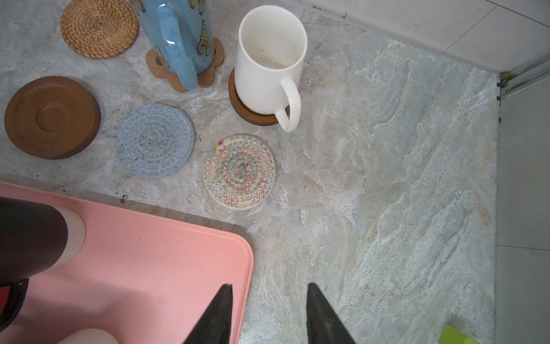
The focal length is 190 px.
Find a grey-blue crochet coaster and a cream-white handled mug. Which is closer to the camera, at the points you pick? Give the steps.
Grey-blue crochet coaster: pixel (155, 133), depth ≈ 28.1 cm
Cream-white handled mug: pixel (272, 24), depth ≈ 24.2 cm
Comparison: 24.2 < 28.1
Closer: cream-white handled mug
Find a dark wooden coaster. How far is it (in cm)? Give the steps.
Position in the image: (52, 119)
Edge pixels: (39, 157), (66, 77)
Apparent size = √((66 − 39)² + (157 − 77)²) = 84 px
Actual size ≈ 10.9 cm
Depth = focal length × actual size / apparent size = 190 × 10.9 / 84 = 24.7 cm
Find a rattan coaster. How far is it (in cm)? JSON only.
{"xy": [100, 25], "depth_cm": 29.9}
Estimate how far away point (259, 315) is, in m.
0.267
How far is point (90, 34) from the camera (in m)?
0.294
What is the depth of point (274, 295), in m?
0.273
